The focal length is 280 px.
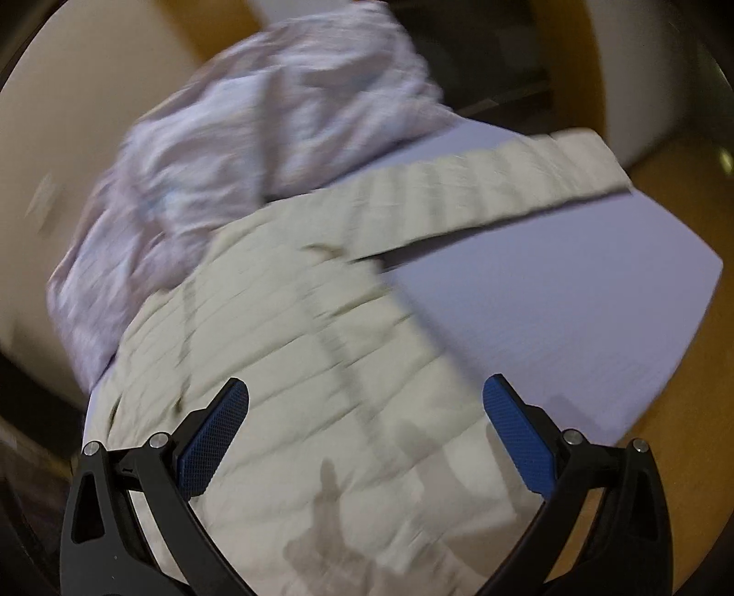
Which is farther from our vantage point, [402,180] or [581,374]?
[402,180]

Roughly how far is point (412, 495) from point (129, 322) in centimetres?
63.9

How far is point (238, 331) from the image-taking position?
286 mm

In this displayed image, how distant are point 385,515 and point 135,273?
60.9 centimetres

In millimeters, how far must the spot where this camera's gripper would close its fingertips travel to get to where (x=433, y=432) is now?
52

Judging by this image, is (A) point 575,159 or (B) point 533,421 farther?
(A) point 575,159

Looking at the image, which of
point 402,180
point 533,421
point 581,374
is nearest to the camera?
point 533,421

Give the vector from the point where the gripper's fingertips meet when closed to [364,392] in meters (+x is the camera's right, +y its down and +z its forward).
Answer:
(-0.002, 0.027, 0.054)

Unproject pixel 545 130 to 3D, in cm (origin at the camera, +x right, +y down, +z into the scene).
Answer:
(91.3, -85.1, 102.8)

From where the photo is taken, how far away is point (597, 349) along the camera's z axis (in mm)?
145

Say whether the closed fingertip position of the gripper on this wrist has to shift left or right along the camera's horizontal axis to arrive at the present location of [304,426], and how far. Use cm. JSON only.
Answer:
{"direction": "left", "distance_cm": 4.4}

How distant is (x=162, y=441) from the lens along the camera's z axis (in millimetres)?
61

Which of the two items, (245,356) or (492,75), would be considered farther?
(492,75)

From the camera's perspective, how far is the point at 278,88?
36.1 cm

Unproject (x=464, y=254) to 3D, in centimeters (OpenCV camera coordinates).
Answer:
(9.2, -4.1, 25.2)

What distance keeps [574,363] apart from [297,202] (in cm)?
42.4

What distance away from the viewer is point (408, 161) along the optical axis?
422 mm

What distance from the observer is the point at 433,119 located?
1.361 feet

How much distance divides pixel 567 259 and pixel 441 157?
248mm

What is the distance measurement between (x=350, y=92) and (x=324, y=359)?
0.449 m

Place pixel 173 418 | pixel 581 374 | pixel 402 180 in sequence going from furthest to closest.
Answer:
pixel 402 180 > pixel 173 418 > pixel 581 374

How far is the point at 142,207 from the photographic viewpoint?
0.431 meters

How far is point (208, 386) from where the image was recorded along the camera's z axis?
24.4cm

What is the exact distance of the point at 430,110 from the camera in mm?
411

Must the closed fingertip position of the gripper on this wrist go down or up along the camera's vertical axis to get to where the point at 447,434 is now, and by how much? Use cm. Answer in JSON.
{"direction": "down", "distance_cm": 3.7}

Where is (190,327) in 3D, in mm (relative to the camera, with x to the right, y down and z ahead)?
(-253, 42, 350)

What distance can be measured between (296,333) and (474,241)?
18.9cm
